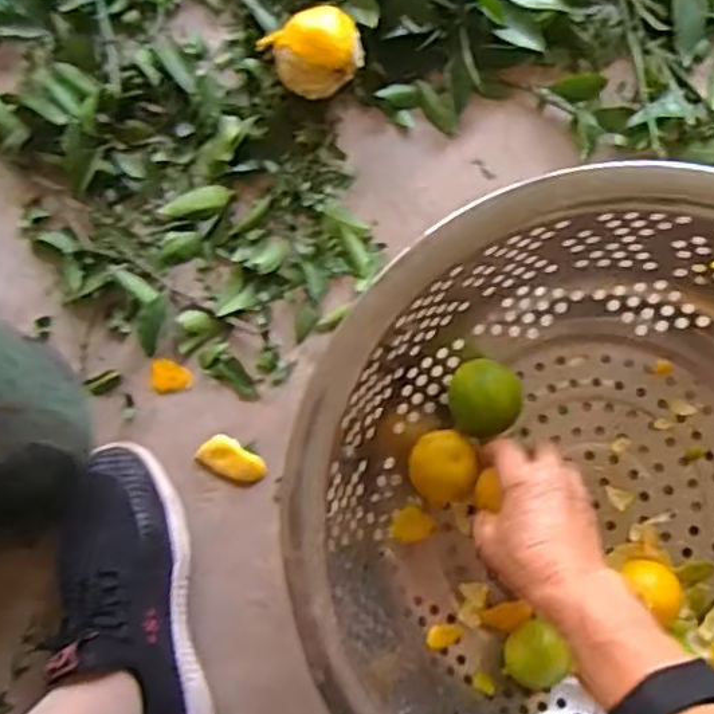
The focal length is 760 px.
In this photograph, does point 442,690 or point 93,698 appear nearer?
point 93,698

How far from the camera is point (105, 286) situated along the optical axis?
2.000ft

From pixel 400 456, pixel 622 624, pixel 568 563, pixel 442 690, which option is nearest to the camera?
pixel 622 624

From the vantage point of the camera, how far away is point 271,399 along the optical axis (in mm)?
600

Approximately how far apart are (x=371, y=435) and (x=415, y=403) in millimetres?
51

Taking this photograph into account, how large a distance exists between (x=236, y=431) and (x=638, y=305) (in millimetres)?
322

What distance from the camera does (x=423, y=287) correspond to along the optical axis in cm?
47.6

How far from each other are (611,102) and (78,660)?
1.838 ft

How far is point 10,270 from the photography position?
63.1cm

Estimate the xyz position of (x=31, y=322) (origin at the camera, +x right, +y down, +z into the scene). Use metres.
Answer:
(-0.264, -0.028, 0.620)

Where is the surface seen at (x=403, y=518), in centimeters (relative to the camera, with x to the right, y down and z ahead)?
(3.4, 12.0, 56.2)

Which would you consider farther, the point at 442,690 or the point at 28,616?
the point at 28,616

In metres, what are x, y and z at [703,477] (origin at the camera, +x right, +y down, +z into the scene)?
(0.259, 0.090, 0.564)

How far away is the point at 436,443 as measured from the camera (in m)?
0.54

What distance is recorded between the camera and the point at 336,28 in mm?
582

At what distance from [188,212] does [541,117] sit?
0.29m

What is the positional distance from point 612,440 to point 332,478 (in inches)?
9.10

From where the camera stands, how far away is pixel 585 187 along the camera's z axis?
1.526ft

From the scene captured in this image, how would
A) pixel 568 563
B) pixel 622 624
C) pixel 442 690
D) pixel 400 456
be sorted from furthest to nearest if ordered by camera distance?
pixel 400 456 > pixel 442 690 > pixel 568 563 > pixel 622 624

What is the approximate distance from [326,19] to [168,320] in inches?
10.30

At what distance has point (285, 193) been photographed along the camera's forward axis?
2.017ft

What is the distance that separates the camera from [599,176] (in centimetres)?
46.2
